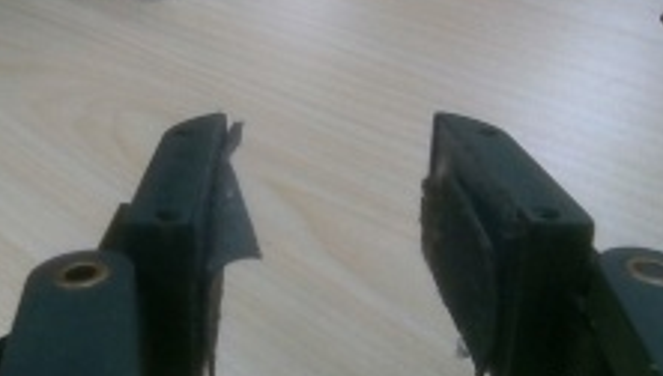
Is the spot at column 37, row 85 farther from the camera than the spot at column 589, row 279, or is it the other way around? the spot at column 37, row 85
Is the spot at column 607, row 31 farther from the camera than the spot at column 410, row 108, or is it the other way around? the spot at column 607, row 31
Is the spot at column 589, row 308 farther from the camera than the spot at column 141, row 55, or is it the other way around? the spot at column 141, row 55
